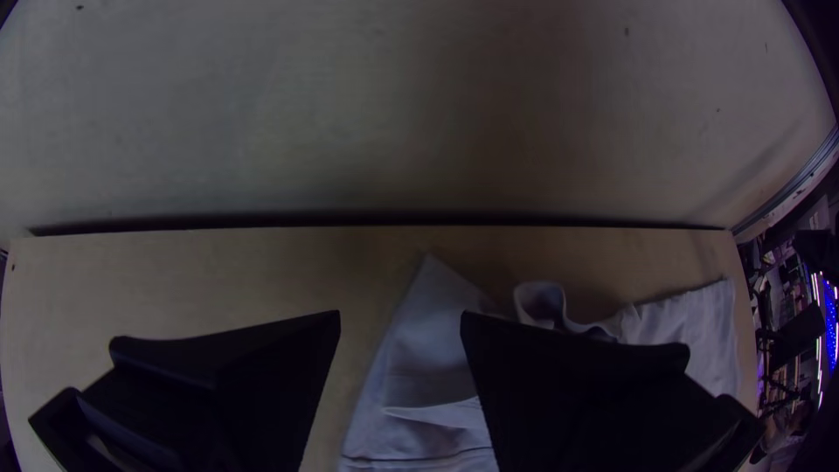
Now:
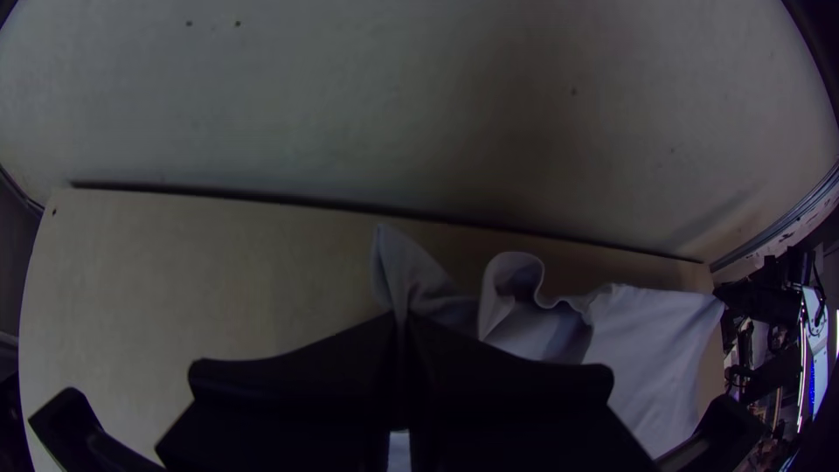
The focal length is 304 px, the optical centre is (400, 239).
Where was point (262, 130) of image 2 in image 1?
[193, 131]
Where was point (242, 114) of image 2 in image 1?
[162, 114]
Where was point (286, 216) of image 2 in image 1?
[248, 243]
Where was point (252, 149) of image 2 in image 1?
[188, 160]
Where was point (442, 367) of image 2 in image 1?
on the gripper
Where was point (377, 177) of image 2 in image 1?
[364, 173]
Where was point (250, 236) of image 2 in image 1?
[205, 277]
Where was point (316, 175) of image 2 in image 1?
[281, 181]
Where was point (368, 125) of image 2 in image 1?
[338, 97]
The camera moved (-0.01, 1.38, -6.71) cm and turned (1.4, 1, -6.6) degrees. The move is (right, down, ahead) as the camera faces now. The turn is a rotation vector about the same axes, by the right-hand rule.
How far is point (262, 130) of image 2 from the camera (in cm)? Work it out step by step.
In image 1: (193, 131)
Lens distortion: too large to triangulate
Estimated depth ≈ 17.5 cm
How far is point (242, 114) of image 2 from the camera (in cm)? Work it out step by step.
In image 1: (162, 114)
Lens distortion: too large to triangulate
Estimated depth ≈ 16.0 cm
